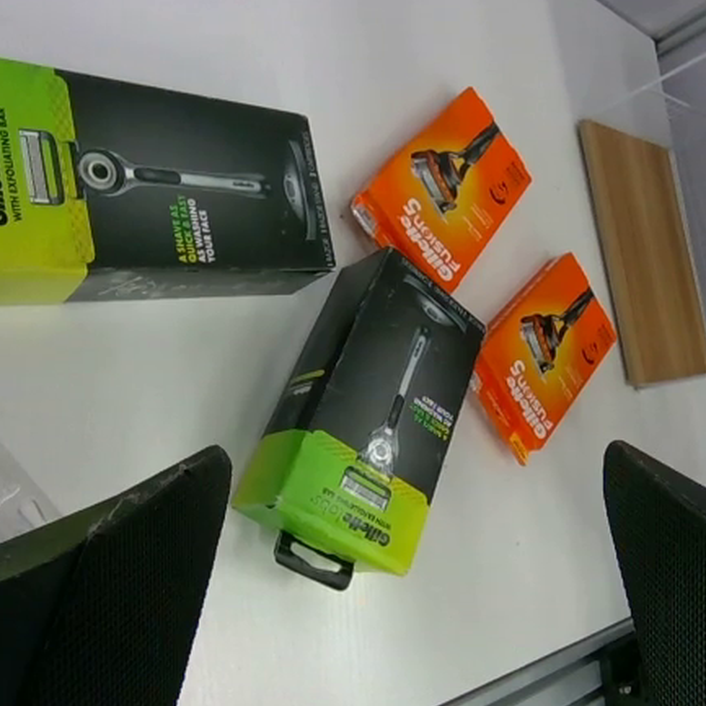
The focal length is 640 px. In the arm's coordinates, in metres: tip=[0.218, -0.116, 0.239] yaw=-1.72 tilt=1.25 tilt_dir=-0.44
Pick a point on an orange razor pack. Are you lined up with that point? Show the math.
Orange razor pack: at (437, 201)
Where the gripper would land if lowered straight down: (113, 504)
Error right in the image ≈ 0.201 m
Error up in the image ≈ 0.232 m
Image right, in the arm's axes = (cos(yaw), sin(yaw)) = (cos(-1.72), sin(-1.72)) = (-0.149, -0.989)
Image up, in the arm's axes = (-sin(yaw), cos(yaw)) = (0.989, -0.149)
Move = error right × image right + error up × image up = 0.201 × (-0.149, -0.989) + 0.232 × (0.989, -0.149) = (0.199, -0.233) m
New position = tip + move = (0.218, -0.116) + (0.199, -0.233) = (0.417, -0.349) m
Length of the move = √(0.199² + (-0.233)²) = 0.306 m
Lined up (within 0.02 m)? 0.306 ≥ 0.02, so no
